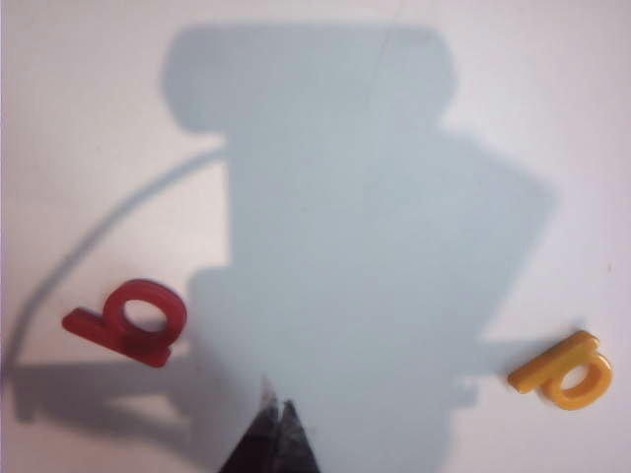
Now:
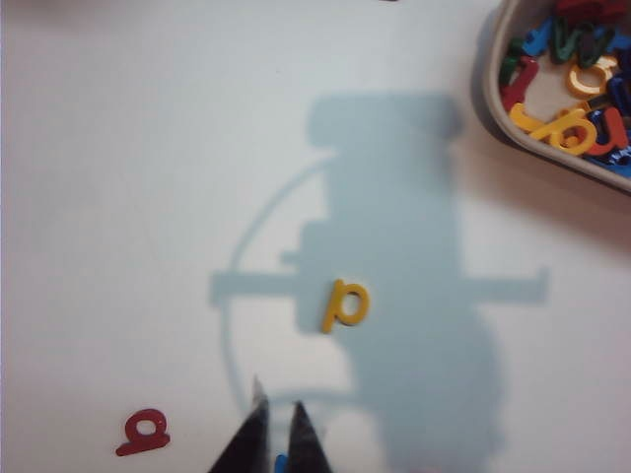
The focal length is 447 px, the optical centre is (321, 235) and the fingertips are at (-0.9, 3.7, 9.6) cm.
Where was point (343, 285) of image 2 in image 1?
[591, 352]
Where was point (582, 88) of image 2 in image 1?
out of view
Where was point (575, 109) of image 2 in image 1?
out of view
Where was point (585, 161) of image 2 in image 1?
out of view
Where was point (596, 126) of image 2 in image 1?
out of view
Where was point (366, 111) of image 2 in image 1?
out of view
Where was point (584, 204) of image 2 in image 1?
out of view
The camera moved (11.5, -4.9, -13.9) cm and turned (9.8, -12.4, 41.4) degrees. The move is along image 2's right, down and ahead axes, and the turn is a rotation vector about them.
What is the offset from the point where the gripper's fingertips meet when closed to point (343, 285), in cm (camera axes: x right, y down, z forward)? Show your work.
In image 1: (591, 352)
Lens distortion: small
Without the rotation = (591, 352) rotated by (-9.8, 12.4, -41.4) degrees = (790, 163)
Shift in x = 790 - 343 = 447 px
Pixels from centre = 790 - 321 = 469 px
Depth = (focal length · move right - pixels from centre · move ahead) / shift = (447 · 11.5 - 469 · (-13.9)) / 447 = (5140.5 - (-6519.1)) / 447 = 11659.6 / 447 = 26.1 cm
Right of the camera = (x - centre x) · depth / focal length = (343 - 321) · 26.1 / 447 = 1.3 cm
Down from the camera = (y - centre y) · depth / focal length = (285 - 235) · 26.1 / 447 = 2.9 cm
From the fingertips = (right, down, depth) - fingertips = (1.3, 2.9, 26.1) - (-0.9, 3.7, 9.6) = (2.2, -0.8, 16.5) cm
Between the fingers? no
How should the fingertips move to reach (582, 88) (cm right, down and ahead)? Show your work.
In image 1: out of view, so can't triangulate
Depth by eye ≈ 24.6 cm
Right of the camera = (x - centre x) · depth / focal length = (582 - 321) · 24.6 / 447 = 14.4 cm
Down from the camera = (y - centre y) · depth / focal length = (88 - 235) · 24.6 / 447 = -8.1 cm
From the fingertips = (right, down, depth) - fingertips = (14.4, -8.1, 24.6) - (-0.9, 3.7, 9.6) = (15.3, -11.8, 15.0) cm
Between the fingers? no
